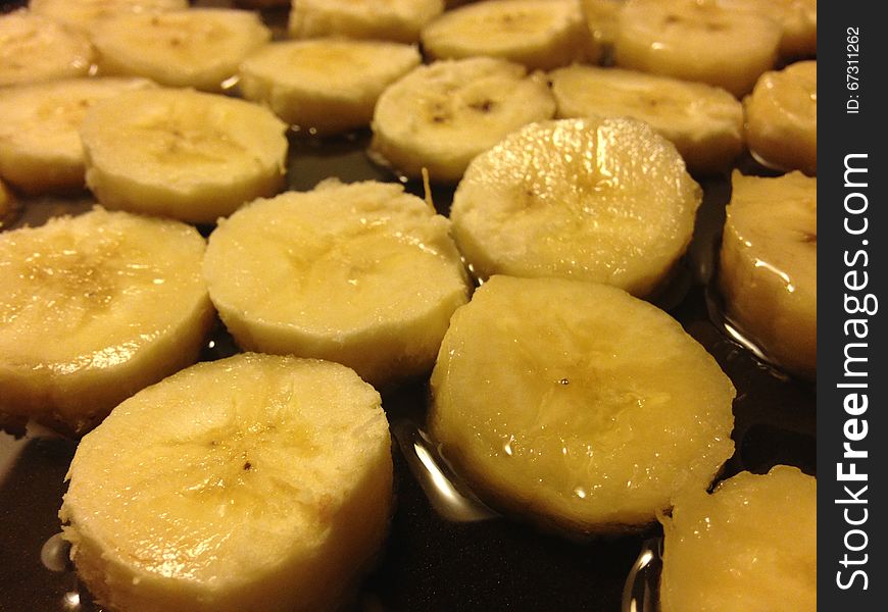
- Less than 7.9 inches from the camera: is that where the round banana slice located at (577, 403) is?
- Yes
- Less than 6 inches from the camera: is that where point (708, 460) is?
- Yes
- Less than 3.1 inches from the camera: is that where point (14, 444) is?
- No
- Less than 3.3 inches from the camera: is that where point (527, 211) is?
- No
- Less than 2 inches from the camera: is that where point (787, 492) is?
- No
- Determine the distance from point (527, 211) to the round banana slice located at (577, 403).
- 3.0 centimetres
